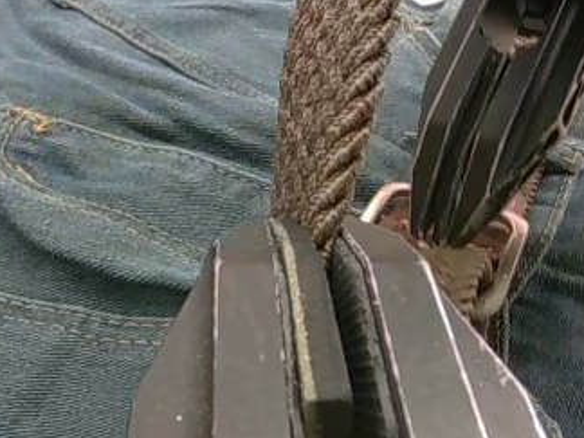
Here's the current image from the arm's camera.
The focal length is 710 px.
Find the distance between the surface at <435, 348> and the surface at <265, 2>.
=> 34 cm.
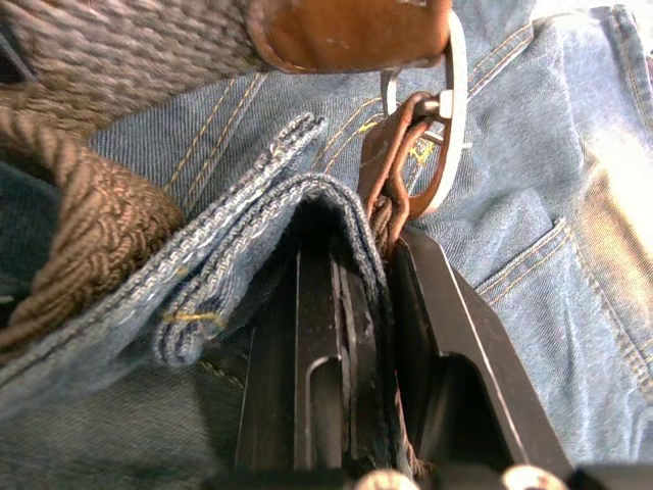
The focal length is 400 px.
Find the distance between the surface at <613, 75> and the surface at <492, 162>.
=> 21 cm.
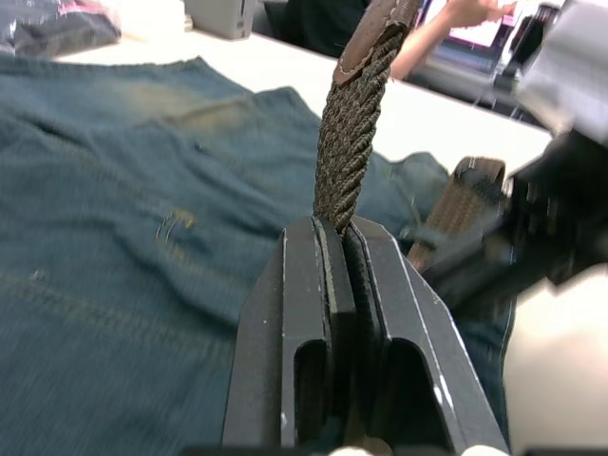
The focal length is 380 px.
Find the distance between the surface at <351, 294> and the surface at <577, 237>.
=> 13 cm.
